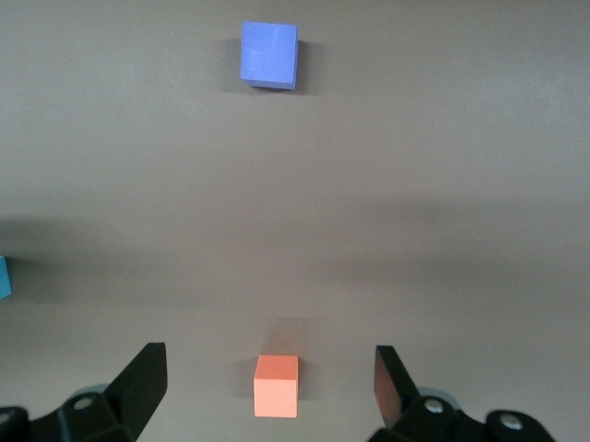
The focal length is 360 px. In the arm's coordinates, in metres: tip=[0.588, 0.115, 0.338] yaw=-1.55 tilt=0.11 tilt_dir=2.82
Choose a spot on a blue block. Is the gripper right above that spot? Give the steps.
Blue block: pixel (269, 43)
Spot straight below the gripper: (295, 212)
Error right in the picture ≈ -0.024 m
Error up in the picture ≈ 0.203 m
Picture right, in the arm's axes = (cos(yaw), sin(yaw)) = (cos(-1.55), sin(-1.55)) = (0.021, -1.000)
Picture up, in the arm's axes = (-sin(yaw), cos(yaw)) = (1.000, 0.021)
Move = error right × picture right + error up × picture up = -0.024 × (0.021, -1.000) + 0.203 × (1.000, 0.021) = (0.202, 0.028) m
Target = tip + move = (0.588, 0.115) + (0.202, 0.028) = (0.790, 0.143) m
Distance to move = √(0.202² + 0.028²) = 0.204 m
Lined up (within 0.02 m)? 0.204 ≥ 0.02, so no
